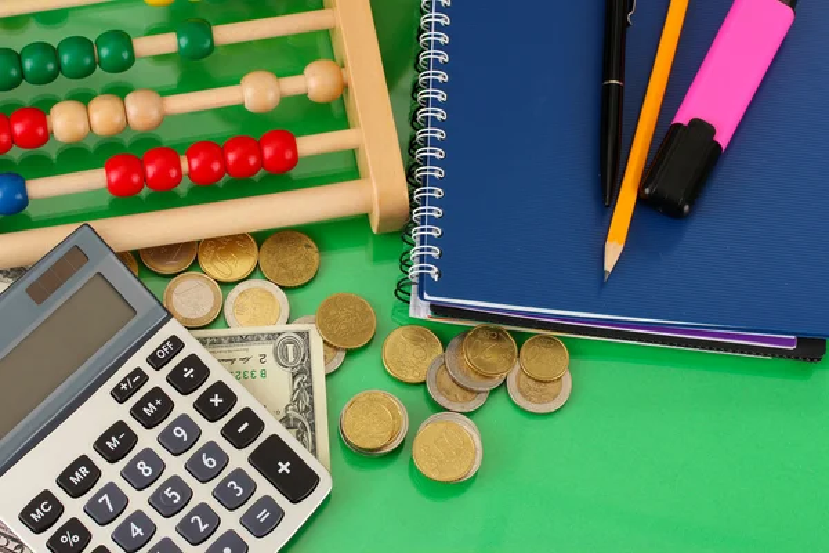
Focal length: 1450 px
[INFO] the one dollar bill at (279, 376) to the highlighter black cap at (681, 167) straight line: 174 mm.
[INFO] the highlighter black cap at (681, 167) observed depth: 556 mm.
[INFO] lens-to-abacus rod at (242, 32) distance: 574 mm.
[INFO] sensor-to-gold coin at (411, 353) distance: 575 mm.
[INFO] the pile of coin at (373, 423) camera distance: 559 mm.
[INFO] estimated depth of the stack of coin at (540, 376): 570 mm.
